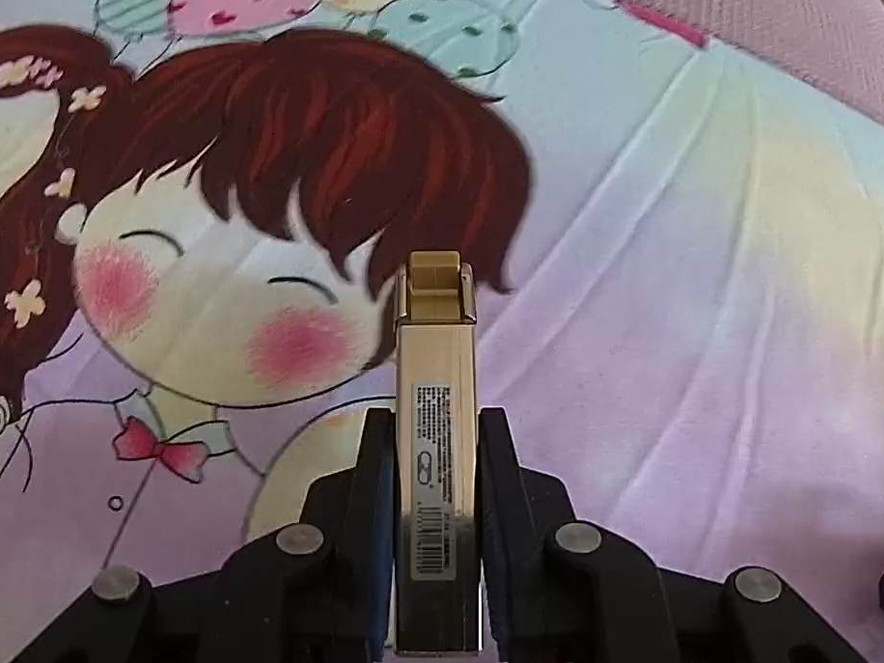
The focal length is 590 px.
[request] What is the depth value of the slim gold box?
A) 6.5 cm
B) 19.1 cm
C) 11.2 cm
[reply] C
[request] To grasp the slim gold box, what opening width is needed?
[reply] 1.5 cm.
